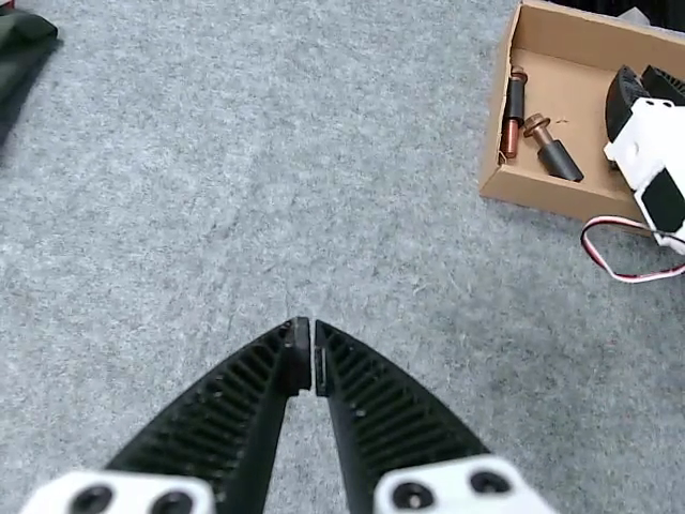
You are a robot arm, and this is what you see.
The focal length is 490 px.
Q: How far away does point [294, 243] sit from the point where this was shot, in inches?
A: 13
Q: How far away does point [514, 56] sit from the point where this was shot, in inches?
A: 15
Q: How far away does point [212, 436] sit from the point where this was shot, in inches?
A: 4
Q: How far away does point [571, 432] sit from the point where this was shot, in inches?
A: 12
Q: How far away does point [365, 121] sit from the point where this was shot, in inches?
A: 14
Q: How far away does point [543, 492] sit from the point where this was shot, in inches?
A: 11
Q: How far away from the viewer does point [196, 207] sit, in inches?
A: 13
